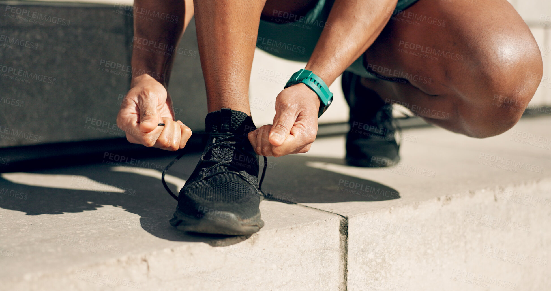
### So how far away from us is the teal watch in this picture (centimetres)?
69cm

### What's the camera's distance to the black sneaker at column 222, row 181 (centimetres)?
68cm

